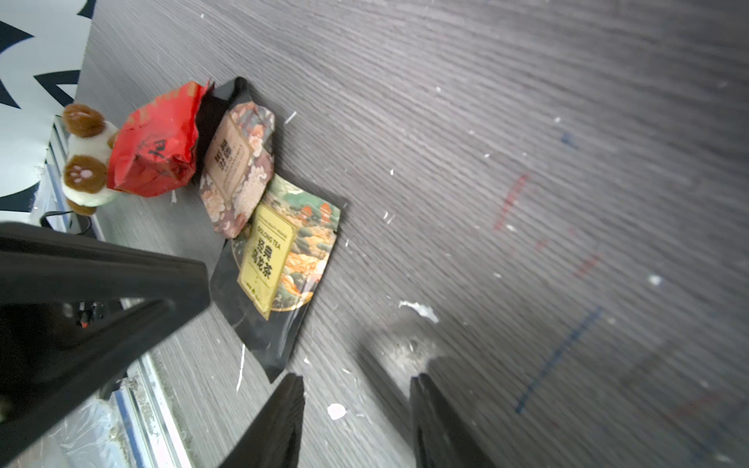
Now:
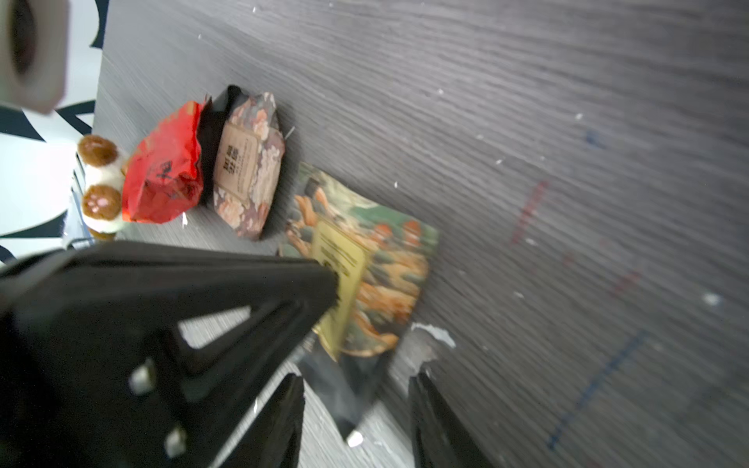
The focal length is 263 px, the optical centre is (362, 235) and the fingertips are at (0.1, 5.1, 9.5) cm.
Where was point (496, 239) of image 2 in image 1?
[480, 225]
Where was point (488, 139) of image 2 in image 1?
[478, 135]
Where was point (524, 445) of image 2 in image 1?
[495, 411]
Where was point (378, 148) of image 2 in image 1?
[377, 137]
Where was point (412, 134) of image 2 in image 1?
[410, 126]
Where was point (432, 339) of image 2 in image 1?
[418, 316]
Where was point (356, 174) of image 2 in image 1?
[354, 161]
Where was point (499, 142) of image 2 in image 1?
[487, 138]
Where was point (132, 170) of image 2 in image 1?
[122, 140]
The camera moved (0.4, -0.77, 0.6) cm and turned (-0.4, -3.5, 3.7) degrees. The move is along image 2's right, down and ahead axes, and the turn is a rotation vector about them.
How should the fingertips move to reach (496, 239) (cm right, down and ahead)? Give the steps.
Same point in image 1: (480, 225)
Lens distortion: small
Corrected for the turn = (480, 225) rotated by (0.4, 3.5, -3.7) degrees = (499, 214)
Parallax in y = 214 - 239 = -25 px
Pixels from centre = 214 - 235 = -21 px
Depth = (focal length * move down - pixels from centre * move ahead) / parallax = (263 * (-0.77) - (-21) * 0.6) / (-25) = (-202.51 - (-12.6)) / (-25) = -189.91 / (-25) = 7.6 cm
Right of the camera = (x - centre x) * depth / focal length = (496 - 362) * 7.6 / 263 = 3.9 cm
Down from the camera = (y - centre y) * depth / focal length = (239 - 235) * 7.6 / 263 = 0.1 cm
From the fingertips = (right, down, depth) - fingertips = (3.9, 0.1, 7.6) - (0.1, 5.1, 9.5) = (3.8, -5.0, -1.9) cm
Would the fingertips close on that exact spot? no
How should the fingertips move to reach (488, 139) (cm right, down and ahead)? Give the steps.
Same point in image 1: (478, 135)
Lens distortion: small
Corrected for the turn = (478, 135) rotated by (0.4, 3.5, -3.7) degrees = (491, 122)
Parallax in y = 122 - 139 = -17 px
Pixels from centre = 122 - 235 = -113 px
Depth = (focal length * move down - pixels from centre * move ahead) / parallax = (263 * (-0.77) - (-113) * 0.6) / (-17) = (-202.51 - (-67.8)) / (-17) = -134.71 / (-17) = 7.9 cm
Right of the camera: about 3.8 cm
Down from the camera: about -2.7 cm
From the fingertips = (right, down, depth) - fingertips = (3.8, -2.7, 7.9) - (0.1, 5.1, 9.5) = (3.7, -7.8, -1.6) cm
Would the fingertips close on that exact spot? no
